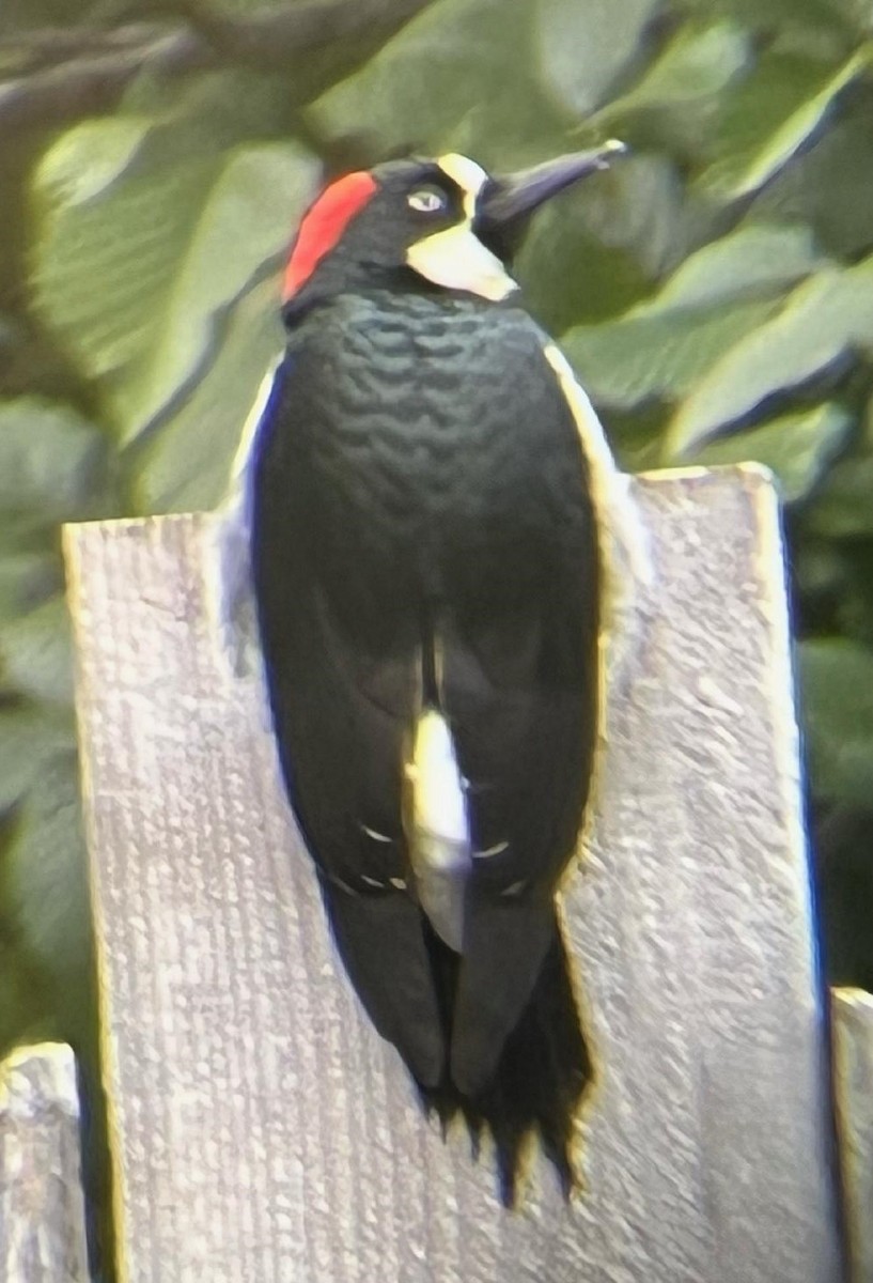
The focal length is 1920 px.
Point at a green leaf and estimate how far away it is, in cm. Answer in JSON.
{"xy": [158, 244], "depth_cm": 43.1}
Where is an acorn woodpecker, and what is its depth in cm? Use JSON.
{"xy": [440, 628], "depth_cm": 35.3}
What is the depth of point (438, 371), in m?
0.354
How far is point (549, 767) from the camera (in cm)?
35.4
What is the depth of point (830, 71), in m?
0.426
